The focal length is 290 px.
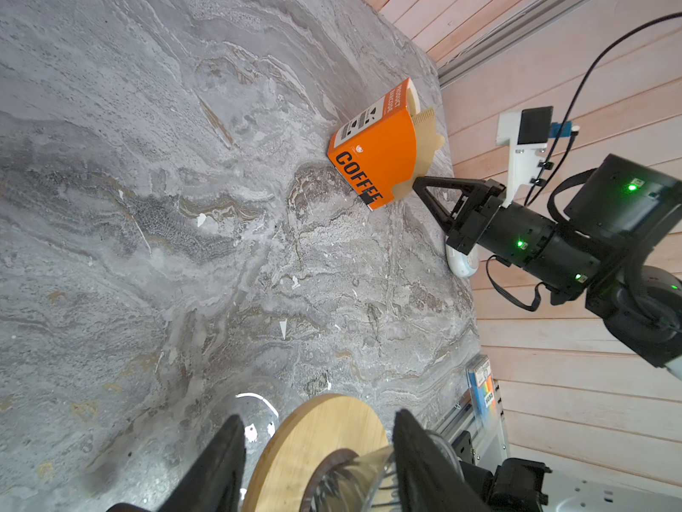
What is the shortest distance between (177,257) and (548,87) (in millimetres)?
781

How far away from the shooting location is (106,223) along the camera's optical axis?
7.95 inches

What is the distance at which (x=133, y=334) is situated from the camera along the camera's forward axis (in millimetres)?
204

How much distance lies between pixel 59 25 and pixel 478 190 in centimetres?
39.6

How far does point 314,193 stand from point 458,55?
1.983 ft

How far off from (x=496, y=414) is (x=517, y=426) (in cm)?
10.5

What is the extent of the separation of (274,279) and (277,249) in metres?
0.031

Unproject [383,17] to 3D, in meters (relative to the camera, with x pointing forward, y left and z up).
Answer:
(0.565, -0.078, 0.423)

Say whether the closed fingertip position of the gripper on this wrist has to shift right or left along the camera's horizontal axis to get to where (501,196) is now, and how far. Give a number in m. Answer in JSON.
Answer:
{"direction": "right", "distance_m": 0.177}

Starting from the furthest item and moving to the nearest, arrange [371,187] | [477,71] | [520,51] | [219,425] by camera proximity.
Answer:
1. [477,71]
2. [520,51]
3. [371,187]
4. [219,425]

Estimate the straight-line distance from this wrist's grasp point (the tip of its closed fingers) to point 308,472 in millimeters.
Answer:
94

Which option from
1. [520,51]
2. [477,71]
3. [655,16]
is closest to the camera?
[655,16]

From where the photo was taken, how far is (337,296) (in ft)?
1.222

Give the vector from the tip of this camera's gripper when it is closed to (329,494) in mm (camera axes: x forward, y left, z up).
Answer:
(66, -2, -72)

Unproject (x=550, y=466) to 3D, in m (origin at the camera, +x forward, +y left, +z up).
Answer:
(0.682, -0.476, -0.449)

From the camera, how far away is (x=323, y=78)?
1.346ft

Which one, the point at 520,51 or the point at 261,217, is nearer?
the point at 261,217

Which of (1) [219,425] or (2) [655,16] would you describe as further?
(2) [655,16]

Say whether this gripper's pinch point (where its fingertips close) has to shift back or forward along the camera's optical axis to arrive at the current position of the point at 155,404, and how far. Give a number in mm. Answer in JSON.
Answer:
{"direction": "forward", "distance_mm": 116}

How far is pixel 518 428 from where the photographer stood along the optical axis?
0.720 m

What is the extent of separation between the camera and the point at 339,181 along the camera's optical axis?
0.405m

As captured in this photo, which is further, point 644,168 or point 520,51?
point 520,51

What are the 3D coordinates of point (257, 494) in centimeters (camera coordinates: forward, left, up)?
(13.9, 4.3, -11.3)

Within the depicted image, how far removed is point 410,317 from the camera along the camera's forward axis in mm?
491

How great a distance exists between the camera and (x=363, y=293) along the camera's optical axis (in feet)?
1.349

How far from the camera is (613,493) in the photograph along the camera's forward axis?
0.376 metres

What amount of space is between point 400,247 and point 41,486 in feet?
1.534
